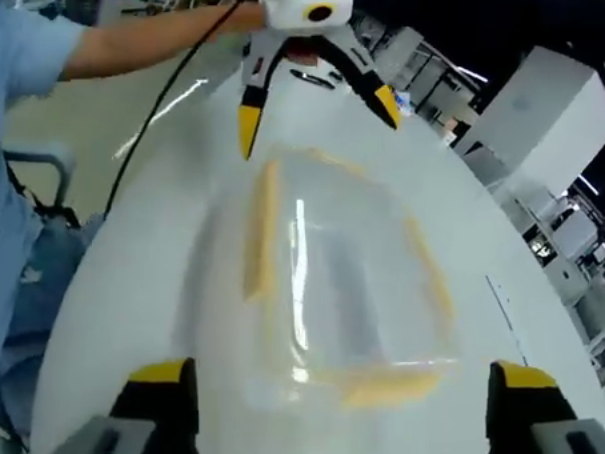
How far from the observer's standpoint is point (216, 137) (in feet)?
1.194

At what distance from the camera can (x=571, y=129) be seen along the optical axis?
70.76 inches

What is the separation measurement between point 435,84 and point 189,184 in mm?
6107

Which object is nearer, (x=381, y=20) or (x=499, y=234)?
(x=499, y=234)

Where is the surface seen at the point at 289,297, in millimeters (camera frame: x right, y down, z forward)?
(-11, 59, 232)

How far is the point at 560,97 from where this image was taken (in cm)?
174.7

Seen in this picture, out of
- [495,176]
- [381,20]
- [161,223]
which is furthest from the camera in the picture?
[381,20]

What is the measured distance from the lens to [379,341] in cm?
23.6

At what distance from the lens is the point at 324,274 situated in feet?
0.885

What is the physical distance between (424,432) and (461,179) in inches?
39.23

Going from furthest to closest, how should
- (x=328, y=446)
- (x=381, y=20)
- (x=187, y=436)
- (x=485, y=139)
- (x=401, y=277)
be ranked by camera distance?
(x=381, y=20) > (x=485, y=139) > (x=401, y=277) > (x=328, y=446) > (x=187, y=436)

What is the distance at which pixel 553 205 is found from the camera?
6.063 ft

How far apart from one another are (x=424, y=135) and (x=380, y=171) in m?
0.877

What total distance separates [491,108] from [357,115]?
119.82 inches

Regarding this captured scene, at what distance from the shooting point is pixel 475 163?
1664 millimetres

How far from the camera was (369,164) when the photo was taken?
54.9 centimetres

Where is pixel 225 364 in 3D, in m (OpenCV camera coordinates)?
(-0.054, 0.090, 0.167)

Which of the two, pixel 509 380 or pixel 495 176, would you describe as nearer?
pixel 509 380

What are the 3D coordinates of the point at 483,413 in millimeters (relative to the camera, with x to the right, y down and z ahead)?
(191, 205, 208)

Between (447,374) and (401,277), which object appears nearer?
(447,374)

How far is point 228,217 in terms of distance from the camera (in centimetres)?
26.8

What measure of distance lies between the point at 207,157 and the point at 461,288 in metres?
0.404

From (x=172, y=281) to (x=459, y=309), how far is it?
0.347m
